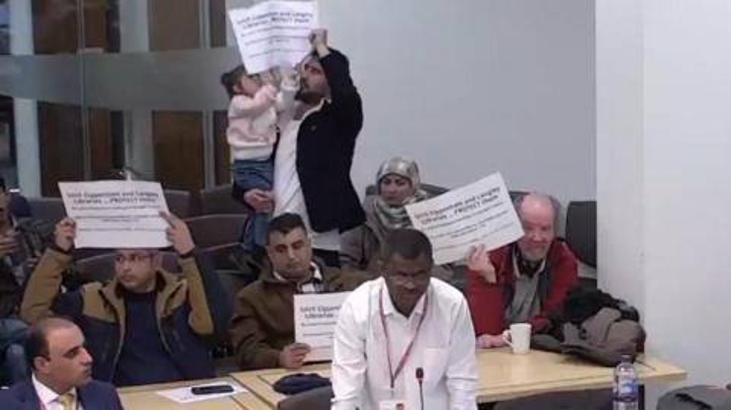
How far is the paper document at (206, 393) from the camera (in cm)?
781.2
